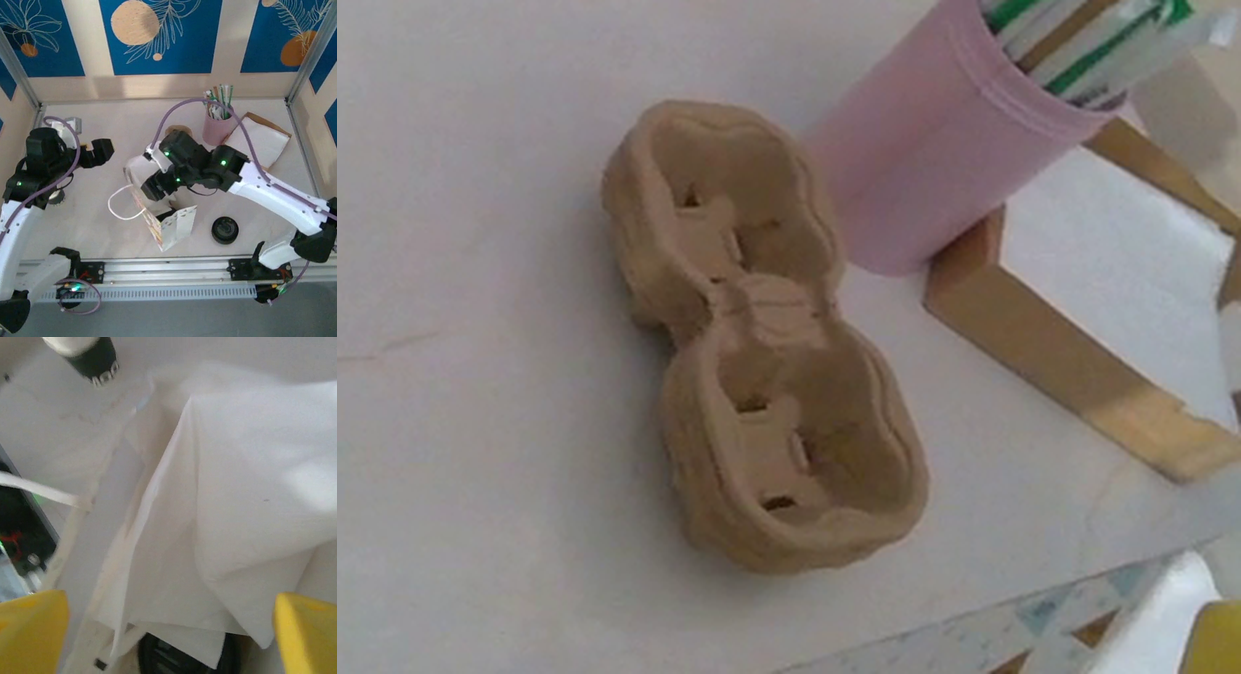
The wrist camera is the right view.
<question>sideways offset the brown pulp cup carrier at pixel (762, 341) vs gripper
Report lengths in cm. Round it. Just the number. Count right as positive.</question>
<answer>5</answer>
<question>Tell me whether the jaws would still fall short of the brown pulp cup carrier at pixel (762, 341) once pushed 10 cm along their axis.</question>
<answer>yes</answer>
